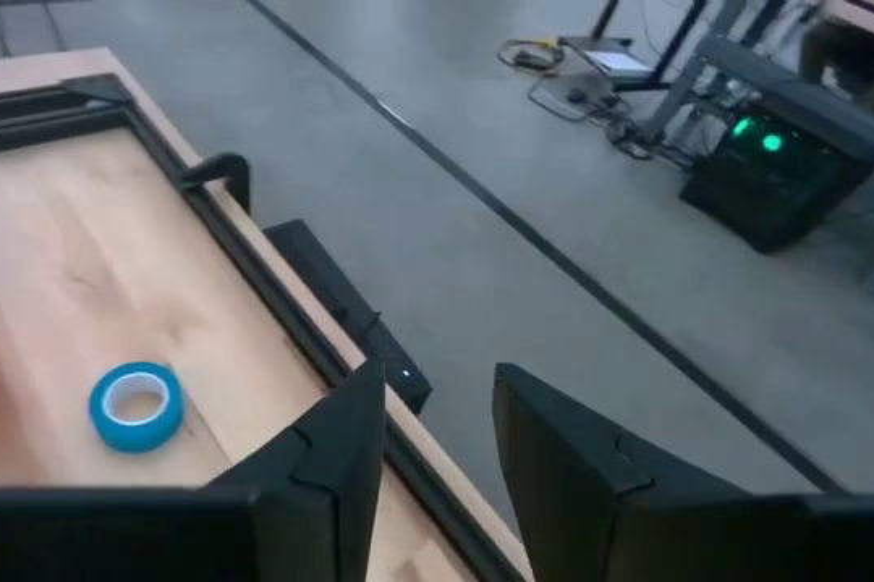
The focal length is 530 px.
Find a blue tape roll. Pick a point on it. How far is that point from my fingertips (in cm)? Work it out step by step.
Where the fingertips would meet: at (441, 382), depth: about 10.9 cm
Blue tape roll: at (133, 379), depth: about 38.3 cm
Forward = object depth - fingertip depth = 38.3 - 10.9 = 27.4 cm
Right of the fingertips: about -19.8 cm
Down from the fingertips: about 4.5 cm
Straight-line distance = sqrt(forward^2 + right^2 + down^2) = sqrt(27.4^2 + (-19.8)^2 + 4.5^2) = 34.1 cm
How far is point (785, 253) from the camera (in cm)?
231.9
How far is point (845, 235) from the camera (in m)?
2.521
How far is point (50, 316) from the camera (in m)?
0.427
